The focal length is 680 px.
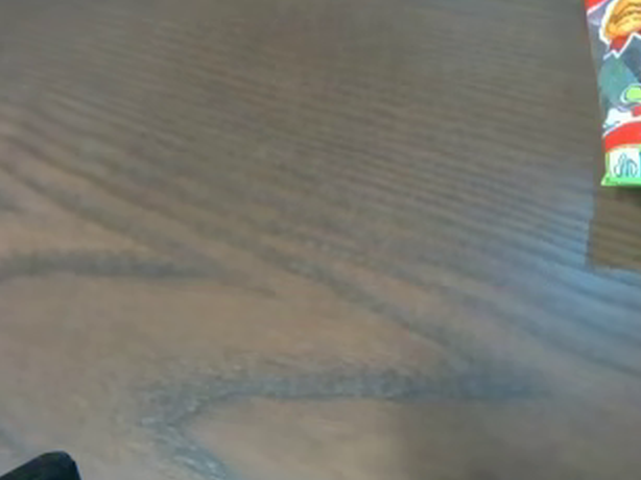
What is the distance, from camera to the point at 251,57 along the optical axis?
10.98 inches

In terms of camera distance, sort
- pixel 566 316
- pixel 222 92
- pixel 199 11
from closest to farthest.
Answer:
1. pixel 566 316
2. pixel 222 92
3. pixel 199 11

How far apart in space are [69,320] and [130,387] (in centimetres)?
3.4

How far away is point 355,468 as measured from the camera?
0.611 ft

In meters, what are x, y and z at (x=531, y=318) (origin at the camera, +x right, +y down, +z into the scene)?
(0.064, 0.024, 0.199)

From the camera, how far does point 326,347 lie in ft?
0.679

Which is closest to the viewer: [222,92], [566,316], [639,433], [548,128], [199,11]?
[639,433]

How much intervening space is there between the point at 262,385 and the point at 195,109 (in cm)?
11.8

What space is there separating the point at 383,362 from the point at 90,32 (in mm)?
199

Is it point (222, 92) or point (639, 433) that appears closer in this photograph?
point (639, 433)

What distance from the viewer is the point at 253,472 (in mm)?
192

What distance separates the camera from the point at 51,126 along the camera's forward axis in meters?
0.278

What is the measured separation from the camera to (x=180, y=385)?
210mm

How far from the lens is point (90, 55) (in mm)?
297

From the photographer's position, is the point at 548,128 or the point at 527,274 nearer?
the point at 527,274

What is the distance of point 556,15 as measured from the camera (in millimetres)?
262

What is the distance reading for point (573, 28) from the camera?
10.12 inches

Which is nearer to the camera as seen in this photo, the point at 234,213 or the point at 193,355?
the point at 193,355

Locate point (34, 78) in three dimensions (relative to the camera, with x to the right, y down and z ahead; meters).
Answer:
(-0.116, -0.066, 0.295)

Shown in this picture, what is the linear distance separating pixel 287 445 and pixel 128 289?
0.256ft

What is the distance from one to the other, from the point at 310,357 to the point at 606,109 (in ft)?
0.415

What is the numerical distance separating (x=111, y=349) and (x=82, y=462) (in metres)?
0.035

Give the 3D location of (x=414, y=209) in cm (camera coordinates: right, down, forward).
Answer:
(3.2, -1.0, 22.7)
